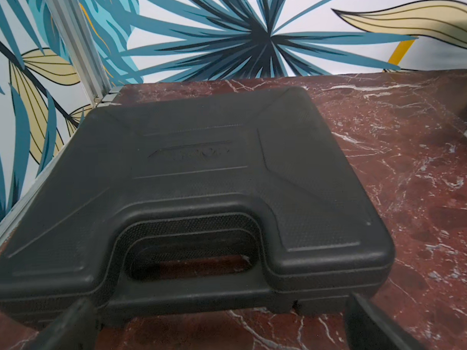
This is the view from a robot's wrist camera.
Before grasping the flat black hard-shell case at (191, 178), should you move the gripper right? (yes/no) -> no
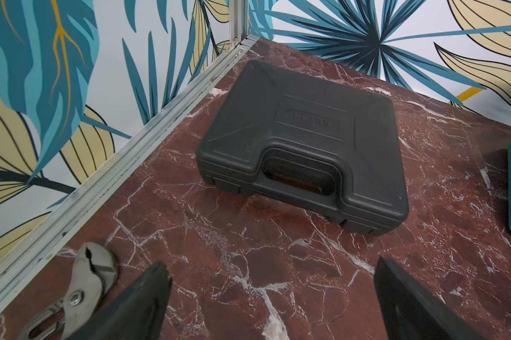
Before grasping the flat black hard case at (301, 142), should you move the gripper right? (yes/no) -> yes
